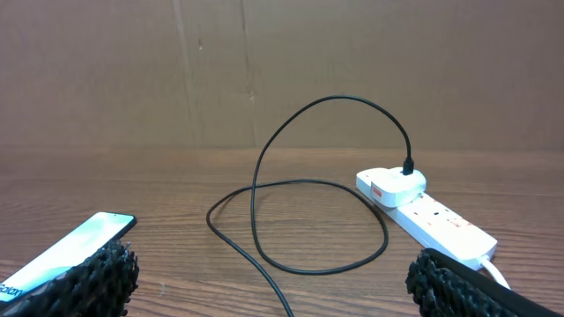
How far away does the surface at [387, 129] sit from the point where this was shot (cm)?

59.2

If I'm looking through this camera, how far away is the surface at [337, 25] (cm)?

53.0

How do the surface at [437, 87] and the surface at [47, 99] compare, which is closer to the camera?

surface at [437, 87]

